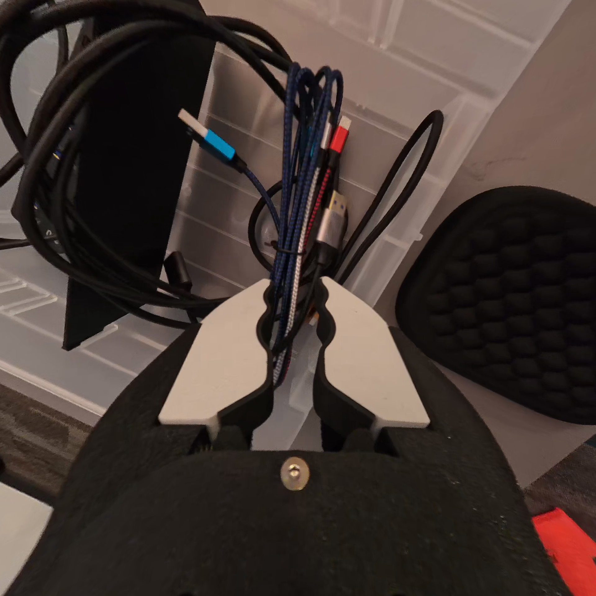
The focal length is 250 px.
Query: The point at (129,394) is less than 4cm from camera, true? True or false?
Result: false
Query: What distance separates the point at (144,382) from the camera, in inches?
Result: The depth is 2.8in.
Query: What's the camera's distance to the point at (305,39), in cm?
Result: About 14.6cm from the camera.
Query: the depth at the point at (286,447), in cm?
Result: The camera is 15.0cm from the point at (286,447).
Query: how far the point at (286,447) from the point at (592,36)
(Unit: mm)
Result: About 274mm.
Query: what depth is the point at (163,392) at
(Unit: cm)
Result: 6.8cm or so.
